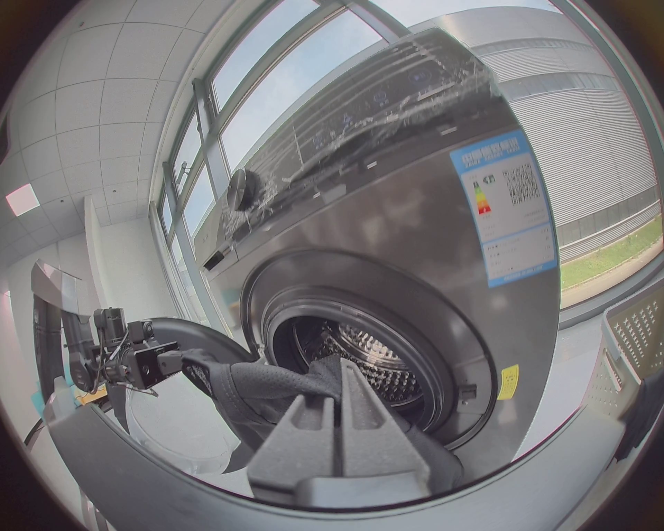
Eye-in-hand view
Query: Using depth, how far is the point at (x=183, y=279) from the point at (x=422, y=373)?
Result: ~341.7cm
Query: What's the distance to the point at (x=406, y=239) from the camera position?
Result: ~14.3cm
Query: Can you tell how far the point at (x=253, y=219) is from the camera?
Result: ~22.2cm
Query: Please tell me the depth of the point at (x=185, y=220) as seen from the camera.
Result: ~199.0cm
